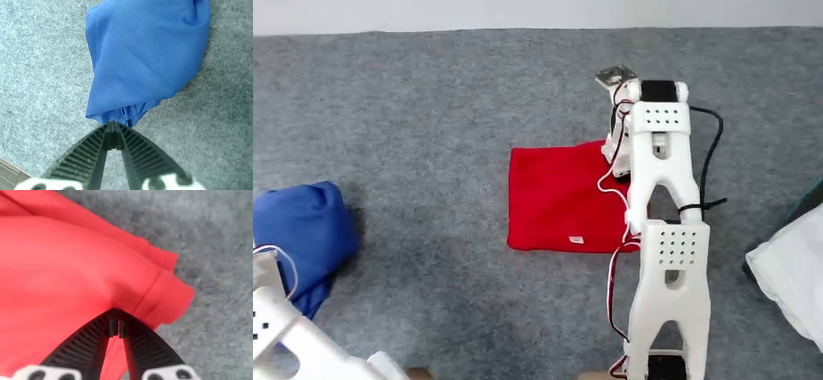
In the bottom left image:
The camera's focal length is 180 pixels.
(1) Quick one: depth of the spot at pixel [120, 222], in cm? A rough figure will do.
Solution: 11 centimeters
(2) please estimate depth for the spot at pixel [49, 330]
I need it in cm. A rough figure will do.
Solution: 16 centimeters
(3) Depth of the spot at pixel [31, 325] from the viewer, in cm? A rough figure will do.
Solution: 15 centimeters
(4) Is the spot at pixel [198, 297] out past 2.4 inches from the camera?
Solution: yes
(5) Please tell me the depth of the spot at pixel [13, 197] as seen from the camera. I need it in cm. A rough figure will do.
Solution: 11 centimeters
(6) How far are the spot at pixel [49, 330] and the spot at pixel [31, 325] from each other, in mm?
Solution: 15 millimeters
